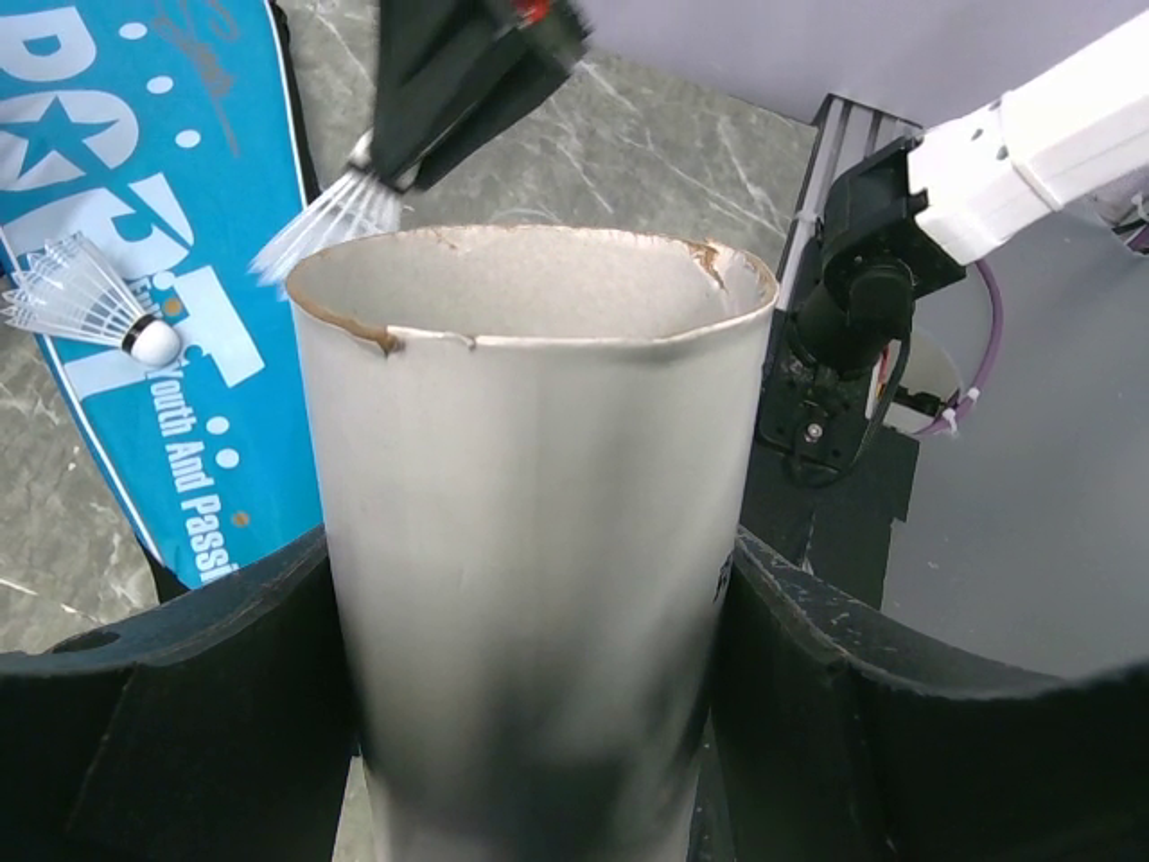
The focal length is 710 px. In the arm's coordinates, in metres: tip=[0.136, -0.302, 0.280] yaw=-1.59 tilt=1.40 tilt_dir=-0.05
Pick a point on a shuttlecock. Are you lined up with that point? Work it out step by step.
Shuttlecock: pixel (69, 295)
Going straight down, the gripper lands at: (493, 705)
Gap right in the picture ≈ -0.254 m
Gap up in the picture ≈ 0.201 m
Picture right, in the arm's axes = (cos(yaw), sin(yaw)) = (cos(-1.59), sin(-1.59)) = (-0.019, -1.000)
Picture up, in the arm's axes = (-sin(yaw), cos(yaw)) = (1.000, -0.019)
Move = gap right × picture right + gap up × picture up = -0.254 × (-0.019, -1.000) + 0.201 × (1.000, -0.019) = (0.206, 0.250) m
New position = tip + move = (0.136, -0.302) + (0.206, 0.250) = (0.342, -0.052) m
Length of the move = √(0.206² + 0.250²) = 0.324 m
Lined up (within 0.02 m)? 0.324 ≥ 0.02, so no
